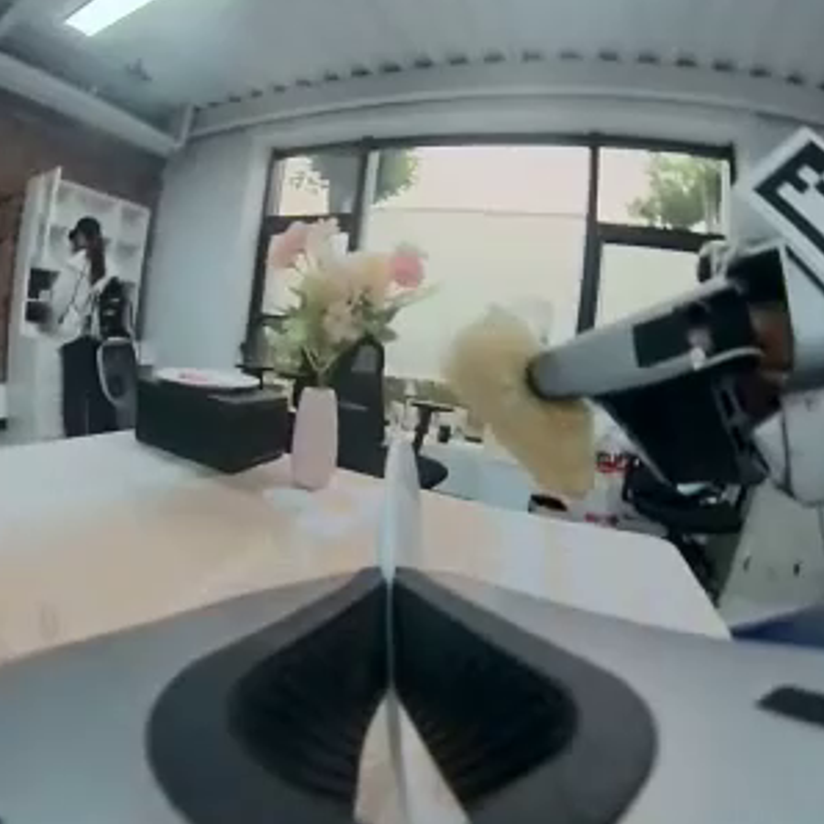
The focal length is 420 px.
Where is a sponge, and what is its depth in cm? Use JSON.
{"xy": [512, 399], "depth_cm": 20.2}
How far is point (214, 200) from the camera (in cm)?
313.6
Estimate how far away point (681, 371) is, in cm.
15.6
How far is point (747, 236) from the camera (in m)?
0.145
